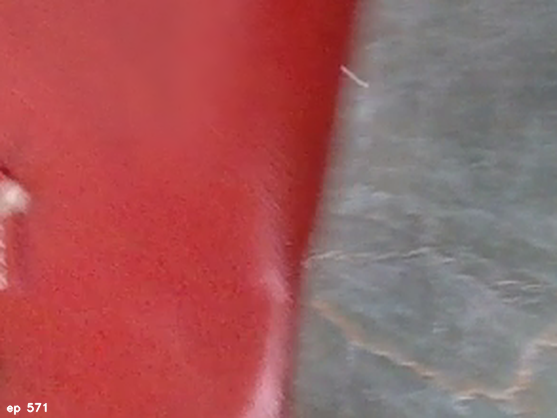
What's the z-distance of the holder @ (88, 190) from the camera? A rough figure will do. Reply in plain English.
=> Estimated at 0.11 m.
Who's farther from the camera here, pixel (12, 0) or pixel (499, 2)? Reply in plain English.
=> Pixel (499, 2) is further.
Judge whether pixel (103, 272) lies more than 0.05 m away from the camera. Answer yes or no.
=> yes
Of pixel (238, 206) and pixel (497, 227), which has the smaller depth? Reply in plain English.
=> That would be pixel (238, 206).
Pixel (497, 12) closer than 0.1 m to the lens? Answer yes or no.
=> no
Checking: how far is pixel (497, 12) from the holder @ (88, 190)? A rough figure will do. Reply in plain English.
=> Around 0.13 m.
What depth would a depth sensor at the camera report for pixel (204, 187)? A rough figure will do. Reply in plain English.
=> It's roughly 0.10 m from the lens.
